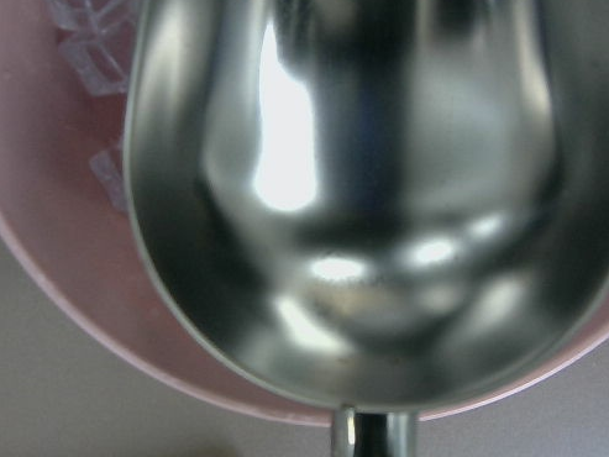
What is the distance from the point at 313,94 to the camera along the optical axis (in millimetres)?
133

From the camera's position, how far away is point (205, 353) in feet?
0.56

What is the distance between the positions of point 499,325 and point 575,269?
0.82 inches

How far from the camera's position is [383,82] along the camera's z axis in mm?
131

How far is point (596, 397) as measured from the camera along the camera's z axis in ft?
0.87

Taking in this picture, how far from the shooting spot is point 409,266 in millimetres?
129

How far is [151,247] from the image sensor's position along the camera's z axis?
12.5 centimetres

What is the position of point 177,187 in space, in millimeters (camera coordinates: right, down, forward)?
(-28, -9, 128)

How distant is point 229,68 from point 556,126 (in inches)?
2.95

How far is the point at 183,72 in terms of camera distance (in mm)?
129

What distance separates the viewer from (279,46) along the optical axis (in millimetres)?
133

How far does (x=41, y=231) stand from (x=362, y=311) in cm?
10.5

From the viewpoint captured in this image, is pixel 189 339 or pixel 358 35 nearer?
pixel 358 35

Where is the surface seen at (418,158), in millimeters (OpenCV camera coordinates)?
(26, -16, 130)

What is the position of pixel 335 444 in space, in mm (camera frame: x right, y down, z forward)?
(7, 46, 121)

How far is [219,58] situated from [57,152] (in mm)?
84

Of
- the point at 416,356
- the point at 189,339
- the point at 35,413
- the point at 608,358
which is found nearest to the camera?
the point at 416,356

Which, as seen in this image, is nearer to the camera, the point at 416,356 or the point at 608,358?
the point at 416,356

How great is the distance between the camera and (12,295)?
0.860 feet

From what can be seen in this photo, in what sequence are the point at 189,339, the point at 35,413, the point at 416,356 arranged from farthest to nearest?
the point at 35,413, the point at 189,339, the point at 416,356

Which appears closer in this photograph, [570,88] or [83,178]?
[570,88]

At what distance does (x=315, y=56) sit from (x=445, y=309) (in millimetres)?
65
